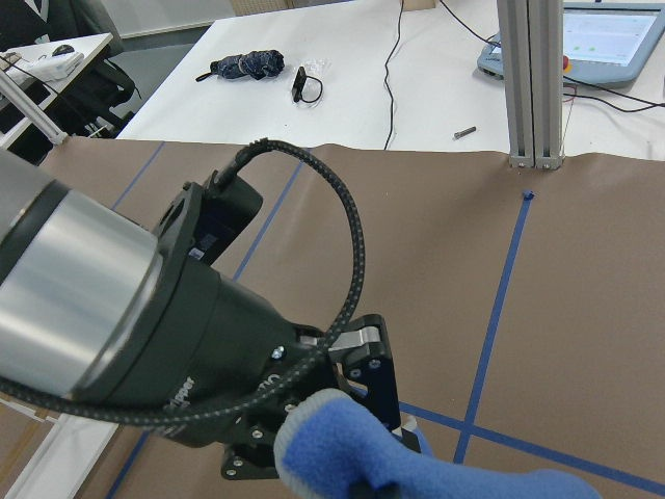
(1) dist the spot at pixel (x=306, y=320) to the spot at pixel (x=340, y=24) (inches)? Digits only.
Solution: 39.4
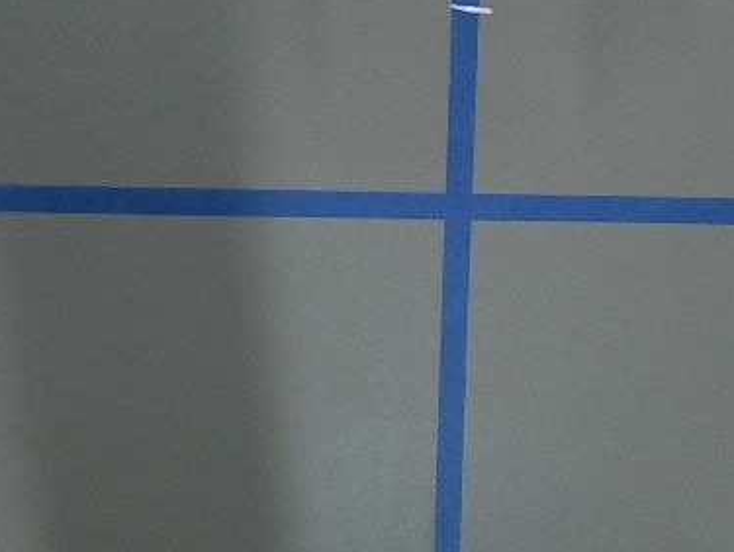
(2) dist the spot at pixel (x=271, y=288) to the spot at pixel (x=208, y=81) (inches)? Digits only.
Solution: 3.1
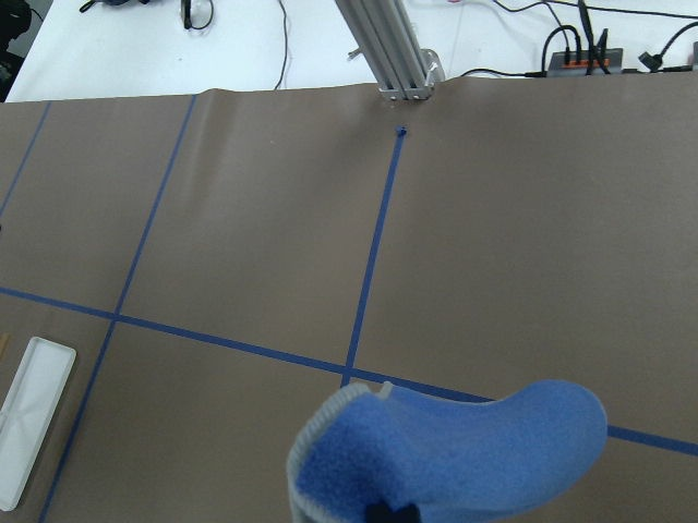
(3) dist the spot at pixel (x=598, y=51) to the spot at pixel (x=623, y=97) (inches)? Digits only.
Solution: 5.7
